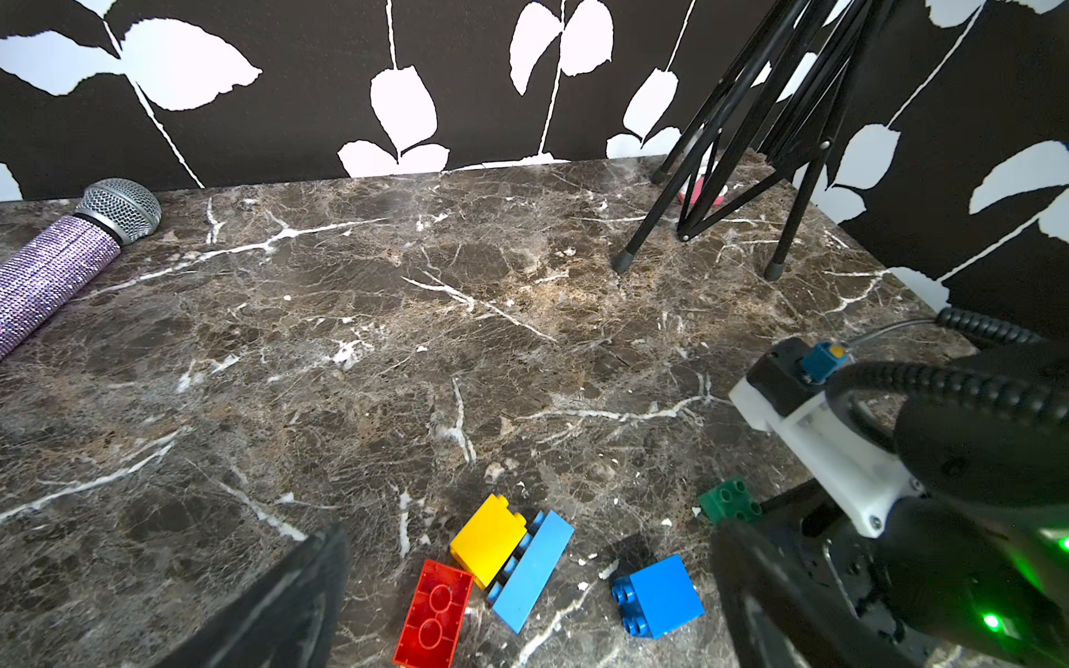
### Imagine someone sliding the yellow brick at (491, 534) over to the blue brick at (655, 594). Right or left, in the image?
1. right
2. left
1.

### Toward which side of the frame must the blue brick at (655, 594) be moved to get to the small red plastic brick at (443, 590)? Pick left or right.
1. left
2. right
1.

